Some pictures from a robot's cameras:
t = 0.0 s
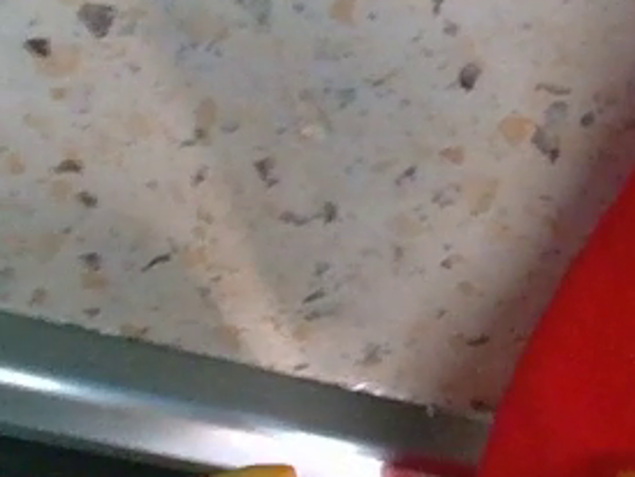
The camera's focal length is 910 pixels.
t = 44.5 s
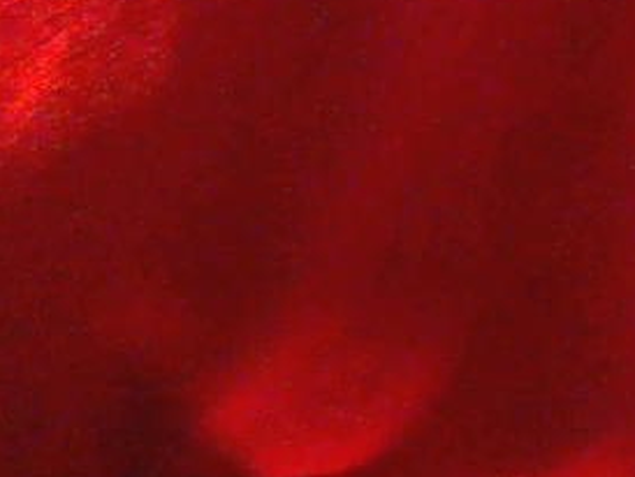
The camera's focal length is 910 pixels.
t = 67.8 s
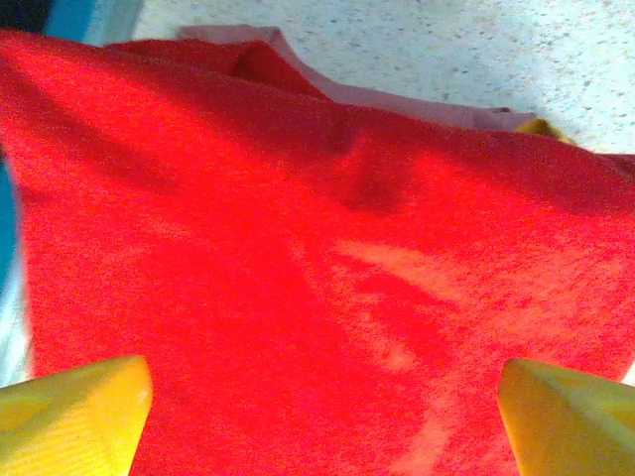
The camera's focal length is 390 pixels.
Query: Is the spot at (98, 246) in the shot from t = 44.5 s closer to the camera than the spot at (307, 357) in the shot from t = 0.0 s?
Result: Yes
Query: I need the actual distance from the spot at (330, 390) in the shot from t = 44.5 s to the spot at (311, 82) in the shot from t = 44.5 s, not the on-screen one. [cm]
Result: 2.9
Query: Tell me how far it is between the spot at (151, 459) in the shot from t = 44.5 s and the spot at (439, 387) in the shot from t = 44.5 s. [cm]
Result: 2.7
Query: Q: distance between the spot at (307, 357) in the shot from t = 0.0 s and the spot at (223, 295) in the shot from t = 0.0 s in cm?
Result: 1.2
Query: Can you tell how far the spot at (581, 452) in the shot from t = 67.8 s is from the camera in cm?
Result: 6.5
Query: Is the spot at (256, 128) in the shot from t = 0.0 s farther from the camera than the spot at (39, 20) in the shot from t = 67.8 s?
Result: No
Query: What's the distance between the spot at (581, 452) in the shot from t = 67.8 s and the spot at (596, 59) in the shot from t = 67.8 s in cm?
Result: 28.6
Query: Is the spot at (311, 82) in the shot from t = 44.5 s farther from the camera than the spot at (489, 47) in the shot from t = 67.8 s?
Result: No
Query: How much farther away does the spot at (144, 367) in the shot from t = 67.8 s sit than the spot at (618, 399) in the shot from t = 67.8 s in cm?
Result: 2.3
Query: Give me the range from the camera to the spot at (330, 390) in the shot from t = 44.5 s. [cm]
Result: 8.3
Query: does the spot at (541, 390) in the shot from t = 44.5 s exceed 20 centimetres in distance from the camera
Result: No
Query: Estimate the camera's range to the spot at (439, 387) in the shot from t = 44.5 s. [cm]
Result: 8.6
